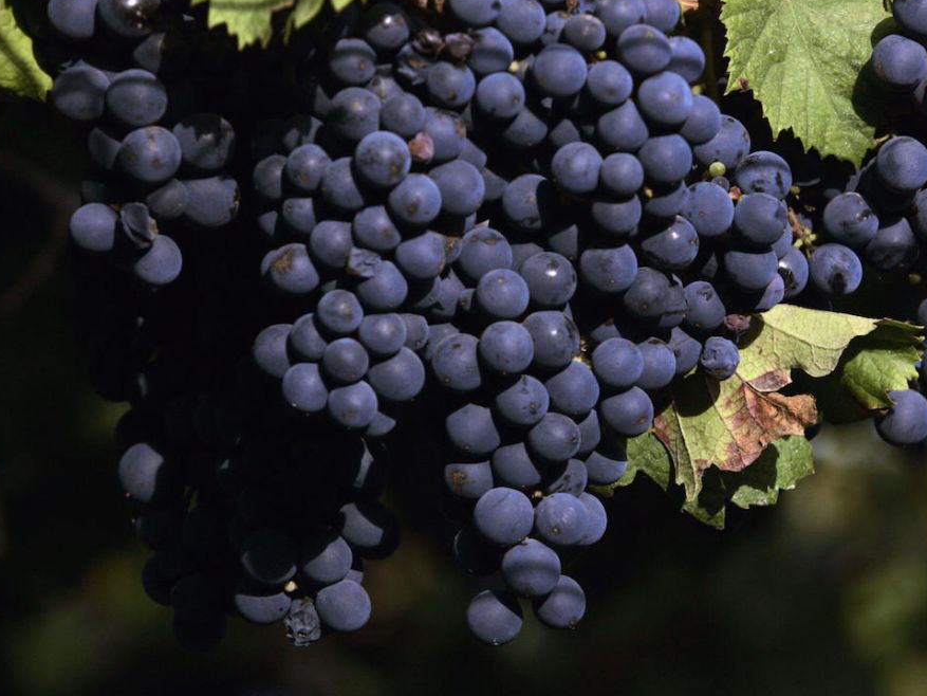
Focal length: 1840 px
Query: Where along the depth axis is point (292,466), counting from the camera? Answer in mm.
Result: 414 mm.
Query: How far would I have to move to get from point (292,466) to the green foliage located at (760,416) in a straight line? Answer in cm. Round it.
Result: Approximately 11 cm.
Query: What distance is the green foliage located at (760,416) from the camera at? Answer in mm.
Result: 438 mm.
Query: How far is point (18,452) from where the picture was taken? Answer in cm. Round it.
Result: The camera is 66 cm from point (18,452).
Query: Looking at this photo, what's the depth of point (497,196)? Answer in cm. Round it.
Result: 41 cm.
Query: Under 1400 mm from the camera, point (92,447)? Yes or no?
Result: yes
